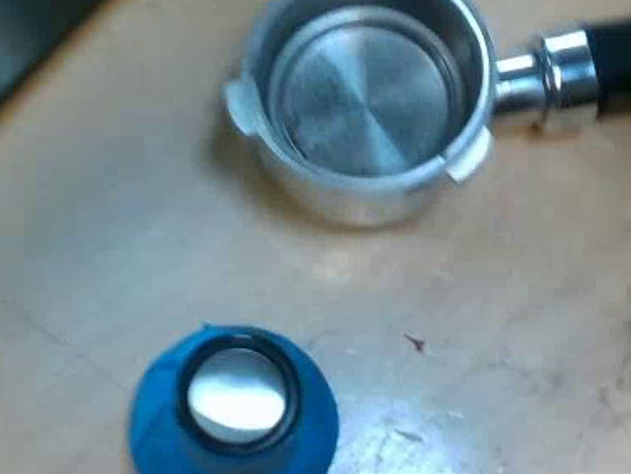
Input: what depth is the upright blue tamper @ 233,427 at
Answer in a sentence.
Output: The camera is 18.2 centimeters from the upright blue tamper @ 233,427.
Input: Please tell me the depth of the spot at pixel 69,2 as seen from the camera. Answer in a sentence.
Output: I'd estimate 24.9 centimeters.
Input: Give me the direct distance from the upright blue tamper @ 233,427 to the wooden table @ 606,314. Answer in a sentence.
Output: My estimate is 12.7 centimeters.
